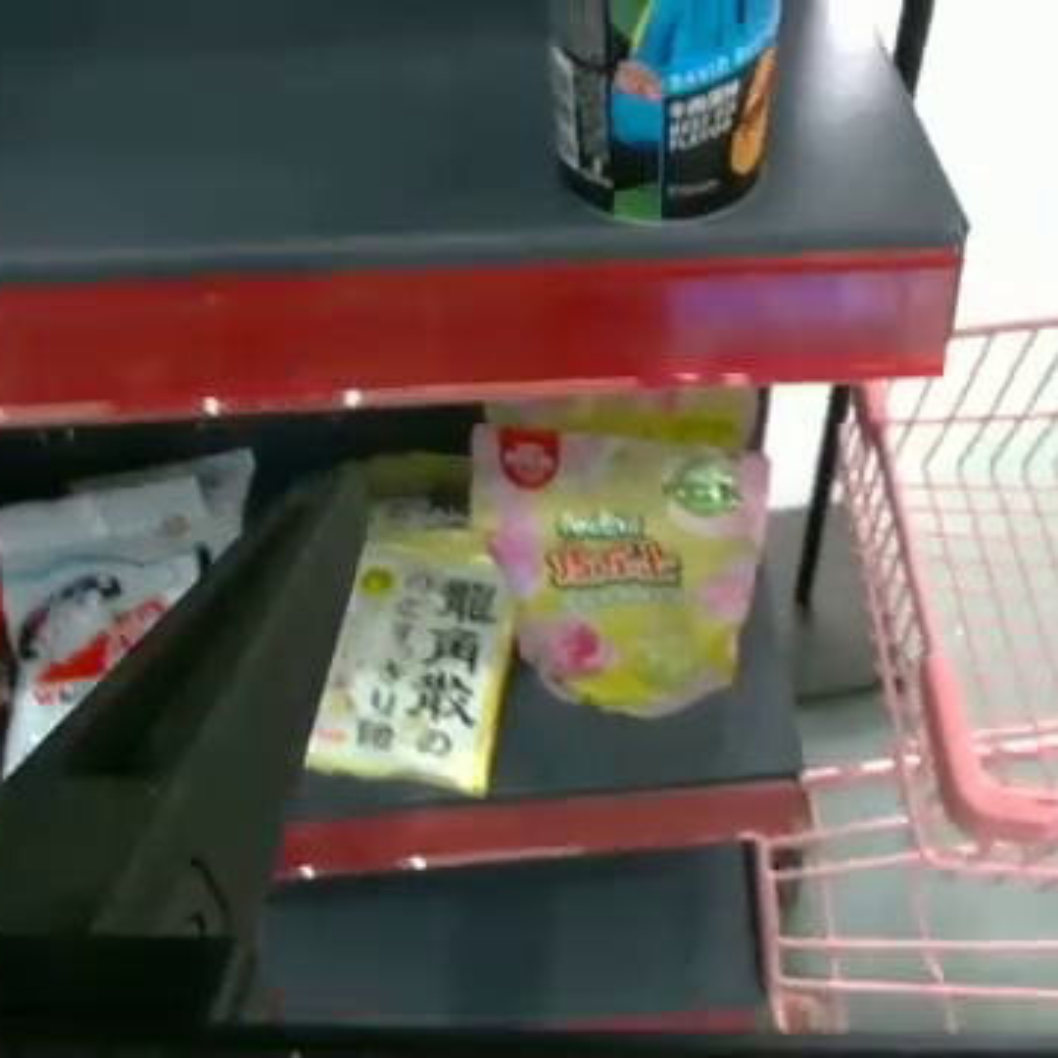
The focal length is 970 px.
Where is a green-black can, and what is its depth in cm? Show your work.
Location: (662, 101)
Edges: (559, 110), (768, 110)
Apparent span = 768 − 559 = 209 px
Actual span ≈ 5.9 cm
Distance = focal length × actual span ÷ apparent span = 970 × 5.9 ÷ 209 = 27.4 cm
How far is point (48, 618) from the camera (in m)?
0.646
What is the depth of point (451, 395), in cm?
29.7
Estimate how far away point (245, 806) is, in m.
0.087
